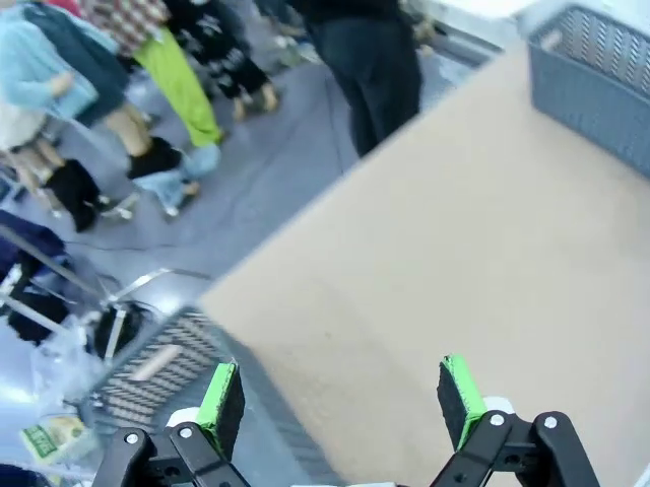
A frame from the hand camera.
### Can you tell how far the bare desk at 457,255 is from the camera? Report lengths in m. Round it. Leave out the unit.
0.45

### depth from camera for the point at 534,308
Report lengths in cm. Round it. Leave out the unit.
38

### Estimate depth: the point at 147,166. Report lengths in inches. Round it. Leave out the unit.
71

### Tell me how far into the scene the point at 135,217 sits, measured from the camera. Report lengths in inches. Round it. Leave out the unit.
87

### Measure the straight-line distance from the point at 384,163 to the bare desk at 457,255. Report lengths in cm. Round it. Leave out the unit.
20

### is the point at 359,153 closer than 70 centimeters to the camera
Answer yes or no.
No

